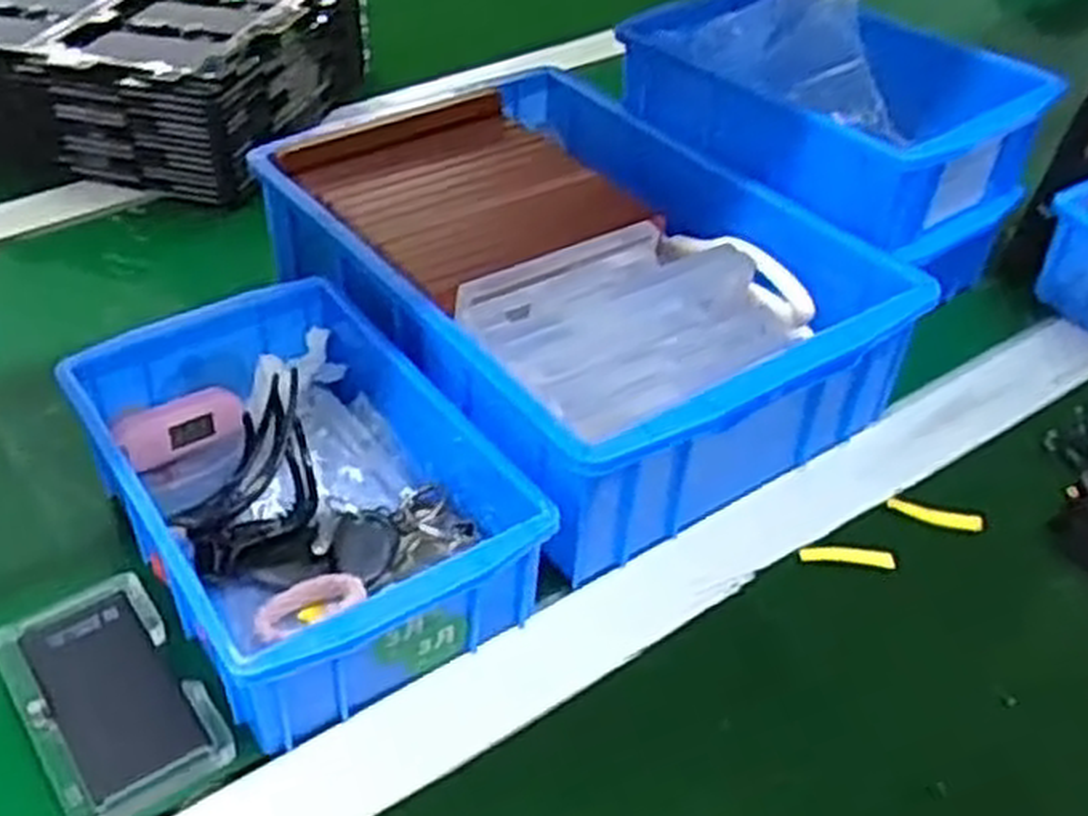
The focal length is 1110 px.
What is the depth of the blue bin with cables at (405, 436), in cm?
47.3
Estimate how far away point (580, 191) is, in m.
0.526
